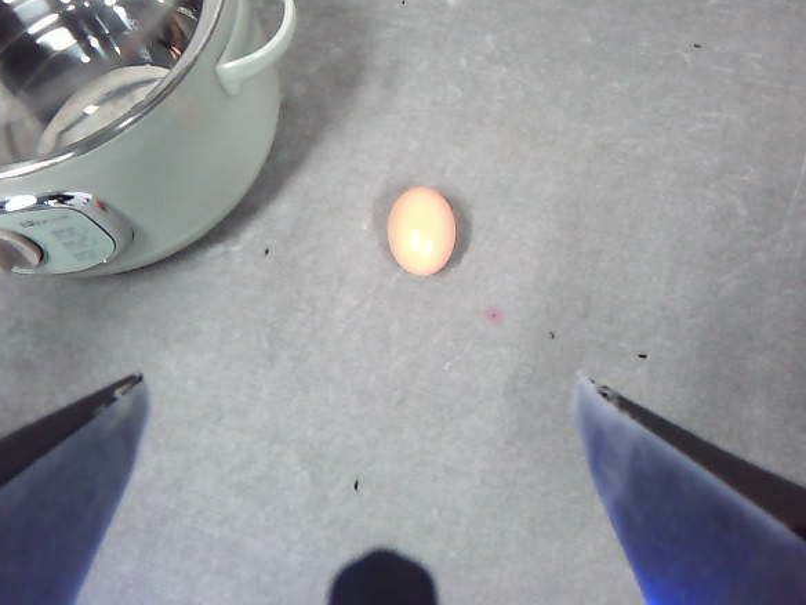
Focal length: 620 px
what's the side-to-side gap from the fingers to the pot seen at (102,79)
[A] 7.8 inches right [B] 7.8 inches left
B
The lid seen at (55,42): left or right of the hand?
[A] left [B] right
A
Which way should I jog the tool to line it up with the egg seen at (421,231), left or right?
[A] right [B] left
A
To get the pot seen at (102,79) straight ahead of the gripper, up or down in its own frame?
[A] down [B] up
B
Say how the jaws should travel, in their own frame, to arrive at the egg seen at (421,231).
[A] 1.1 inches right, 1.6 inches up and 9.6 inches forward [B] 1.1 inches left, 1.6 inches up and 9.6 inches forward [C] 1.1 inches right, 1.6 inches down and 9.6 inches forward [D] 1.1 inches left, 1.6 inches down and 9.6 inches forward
C
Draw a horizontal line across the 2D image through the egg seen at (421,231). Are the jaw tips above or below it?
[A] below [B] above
A
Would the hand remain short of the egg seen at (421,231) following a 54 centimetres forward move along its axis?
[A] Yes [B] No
B
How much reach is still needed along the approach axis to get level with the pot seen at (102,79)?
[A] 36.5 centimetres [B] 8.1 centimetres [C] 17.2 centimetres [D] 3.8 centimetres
A
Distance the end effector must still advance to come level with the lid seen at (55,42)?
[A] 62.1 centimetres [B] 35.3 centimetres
B
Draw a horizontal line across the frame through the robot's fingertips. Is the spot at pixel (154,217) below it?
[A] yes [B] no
B
